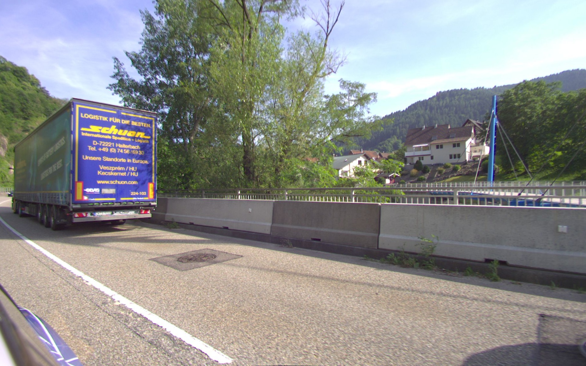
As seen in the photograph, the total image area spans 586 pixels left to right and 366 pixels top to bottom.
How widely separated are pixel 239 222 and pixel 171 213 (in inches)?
165

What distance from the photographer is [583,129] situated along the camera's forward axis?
48.0 m

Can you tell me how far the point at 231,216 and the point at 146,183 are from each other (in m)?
2.96

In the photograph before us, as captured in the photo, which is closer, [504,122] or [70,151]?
[70,151]

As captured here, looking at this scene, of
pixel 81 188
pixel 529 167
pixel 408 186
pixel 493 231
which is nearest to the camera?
pixel 493 231

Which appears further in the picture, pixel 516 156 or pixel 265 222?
pixel 516 156

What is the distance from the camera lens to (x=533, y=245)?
15.2 ft

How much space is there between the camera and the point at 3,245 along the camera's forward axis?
8040 millimetres

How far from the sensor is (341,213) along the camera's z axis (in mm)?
6808

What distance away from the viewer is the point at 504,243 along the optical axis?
190 inches

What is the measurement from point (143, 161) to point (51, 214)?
5010mm

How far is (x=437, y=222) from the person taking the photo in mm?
5499

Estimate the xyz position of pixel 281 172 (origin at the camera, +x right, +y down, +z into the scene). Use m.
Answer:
(-0.25, -0.36, 11.86)

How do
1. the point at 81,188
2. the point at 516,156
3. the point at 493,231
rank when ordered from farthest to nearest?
the point at 516,156
the point at 81,188
the point at 493,231

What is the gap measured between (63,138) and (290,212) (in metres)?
7.69

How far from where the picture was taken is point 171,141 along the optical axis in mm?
10097

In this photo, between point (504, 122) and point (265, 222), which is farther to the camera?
point (504, 122)

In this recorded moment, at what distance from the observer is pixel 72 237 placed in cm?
950

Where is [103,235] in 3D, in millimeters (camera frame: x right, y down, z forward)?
(-5818, 1622, 9590)

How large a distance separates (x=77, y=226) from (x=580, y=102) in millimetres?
68312

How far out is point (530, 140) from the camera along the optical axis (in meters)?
53.8

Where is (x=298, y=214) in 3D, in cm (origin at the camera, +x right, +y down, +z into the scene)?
(26, 79, 753)

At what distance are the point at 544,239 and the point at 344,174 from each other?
615cm
